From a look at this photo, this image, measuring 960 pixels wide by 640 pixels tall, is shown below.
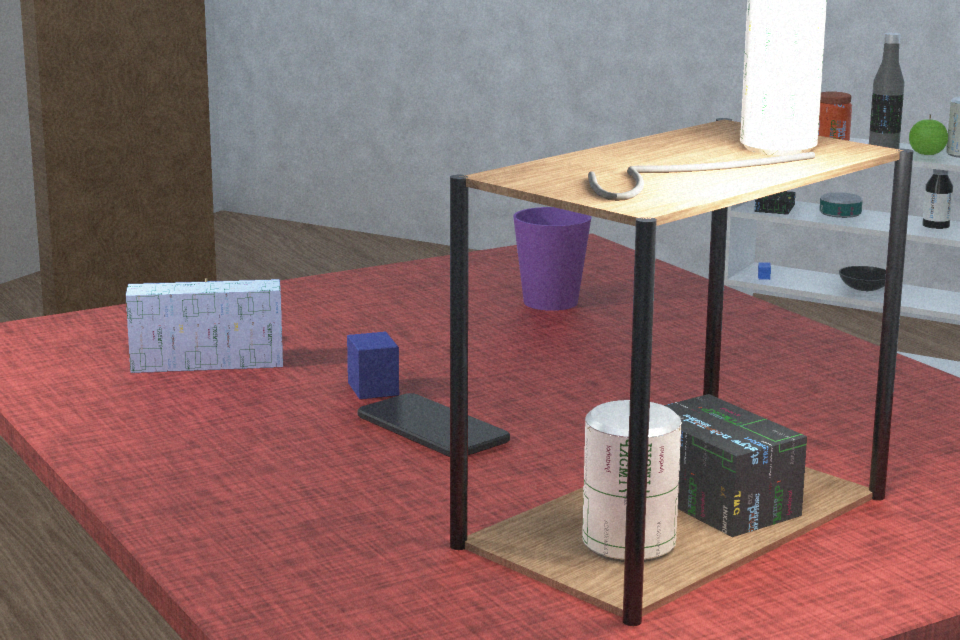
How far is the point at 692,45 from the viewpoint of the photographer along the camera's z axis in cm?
499.0

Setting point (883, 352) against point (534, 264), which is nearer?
point (883, 352)

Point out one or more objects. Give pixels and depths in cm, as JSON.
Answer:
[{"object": "block", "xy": [373, 365], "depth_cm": 169.8}, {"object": "can", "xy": [613, 480], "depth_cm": 132.0}]

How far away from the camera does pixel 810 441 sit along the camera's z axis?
1.60 metres

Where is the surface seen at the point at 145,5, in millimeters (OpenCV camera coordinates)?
(-885, -832, 4565)

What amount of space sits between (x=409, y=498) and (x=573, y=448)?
0.19 m

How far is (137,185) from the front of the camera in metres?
4.69

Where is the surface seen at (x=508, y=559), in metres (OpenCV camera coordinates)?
(0.022, 0.187, 1.344)

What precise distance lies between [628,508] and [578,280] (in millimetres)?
786

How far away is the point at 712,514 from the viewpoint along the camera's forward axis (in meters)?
1.40

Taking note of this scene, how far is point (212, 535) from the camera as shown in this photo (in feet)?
4.59

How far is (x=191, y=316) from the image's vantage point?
1.77m

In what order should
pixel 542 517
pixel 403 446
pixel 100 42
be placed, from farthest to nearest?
pixel 100 42
pixel 403 446
pixel 542 517

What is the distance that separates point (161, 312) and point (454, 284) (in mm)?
545

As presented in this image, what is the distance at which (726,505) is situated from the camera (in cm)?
138.3

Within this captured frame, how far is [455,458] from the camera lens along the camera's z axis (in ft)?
4.43

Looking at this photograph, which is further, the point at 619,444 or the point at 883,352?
the point at 883,352

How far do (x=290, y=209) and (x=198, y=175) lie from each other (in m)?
1.11
